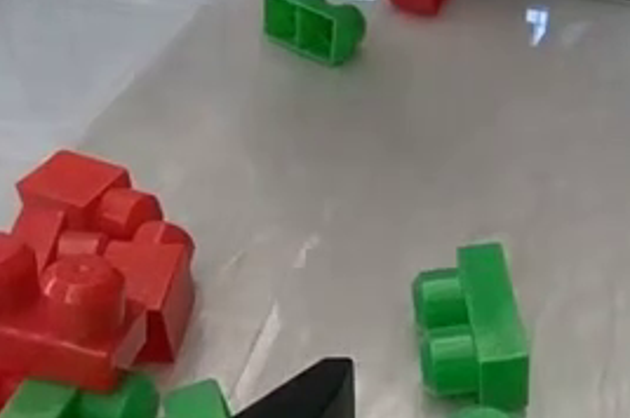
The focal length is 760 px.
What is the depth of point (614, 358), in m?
0.329
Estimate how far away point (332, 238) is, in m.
0.378
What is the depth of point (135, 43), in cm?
47.1
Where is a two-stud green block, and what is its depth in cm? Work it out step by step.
Pixel: (476, 348)
Opposite edges: (419, 336), (522, 324)
Span in the image = √((522 - 419)² + (336 - 324)²) = 104 px
Real span ≈ 4.1 cm
Depth = focal length × real span / span in the image = 760 × 4.1 / 104 = 30.0 cm
